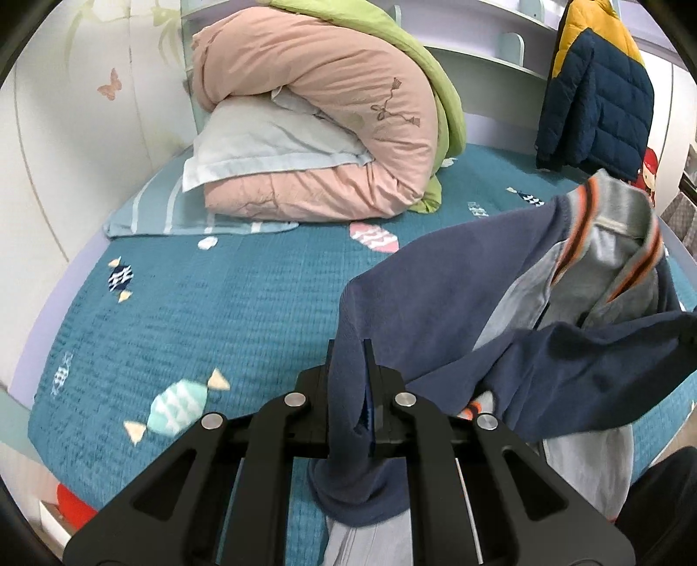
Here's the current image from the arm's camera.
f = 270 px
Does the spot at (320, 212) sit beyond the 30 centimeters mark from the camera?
yes
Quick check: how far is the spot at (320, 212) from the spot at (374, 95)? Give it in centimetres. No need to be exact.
23 centimeters
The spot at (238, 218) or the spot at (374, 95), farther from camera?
the spot at (238, 218)
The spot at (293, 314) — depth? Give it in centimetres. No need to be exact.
36 centimeters
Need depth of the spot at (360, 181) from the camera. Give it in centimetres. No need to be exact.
44 centimeters
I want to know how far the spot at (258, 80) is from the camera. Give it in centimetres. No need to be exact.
37 centimeters
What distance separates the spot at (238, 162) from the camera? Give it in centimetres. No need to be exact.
41 centimeters
